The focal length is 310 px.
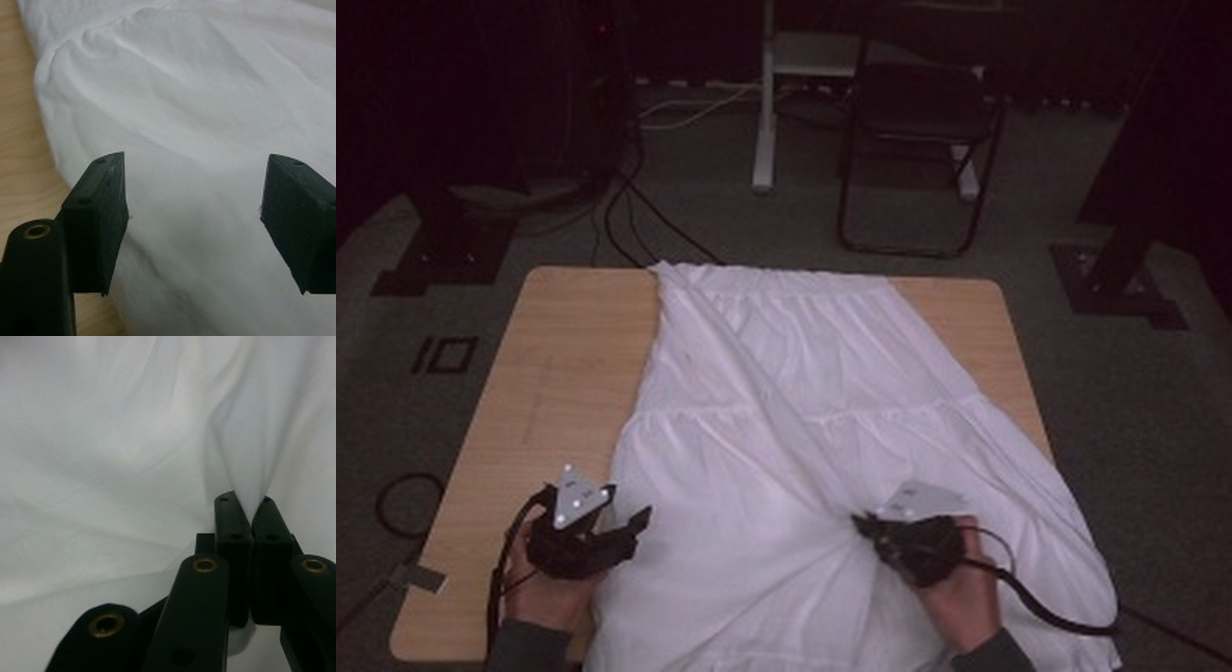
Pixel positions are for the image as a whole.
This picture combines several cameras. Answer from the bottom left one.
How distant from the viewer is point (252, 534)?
0.294 feet

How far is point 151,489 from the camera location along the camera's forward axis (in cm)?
17.6

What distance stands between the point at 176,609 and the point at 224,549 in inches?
1.05

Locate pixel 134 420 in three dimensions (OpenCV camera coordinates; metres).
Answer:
(-0.019, -0.049, 0.185)

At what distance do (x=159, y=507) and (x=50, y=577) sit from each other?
0.211 feet

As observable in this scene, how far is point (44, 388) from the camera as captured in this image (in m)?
0.20

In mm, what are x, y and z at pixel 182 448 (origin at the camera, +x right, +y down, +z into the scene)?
(9, -32, 177)

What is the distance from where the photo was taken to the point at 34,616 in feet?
0.46

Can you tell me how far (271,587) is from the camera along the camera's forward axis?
0.08 meters

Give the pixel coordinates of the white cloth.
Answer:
(237,426)

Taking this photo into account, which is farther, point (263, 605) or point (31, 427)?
point (31, 427)

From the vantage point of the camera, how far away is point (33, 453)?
19.0cm

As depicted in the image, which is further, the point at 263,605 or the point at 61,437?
the point at 61,437

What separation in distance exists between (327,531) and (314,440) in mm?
62

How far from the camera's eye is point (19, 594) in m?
0.15

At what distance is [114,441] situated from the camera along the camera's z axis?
18.5 centimetres

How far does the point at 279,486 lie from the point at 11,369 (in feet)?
0.58

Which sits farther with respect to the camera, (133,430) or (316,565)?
(133,430)
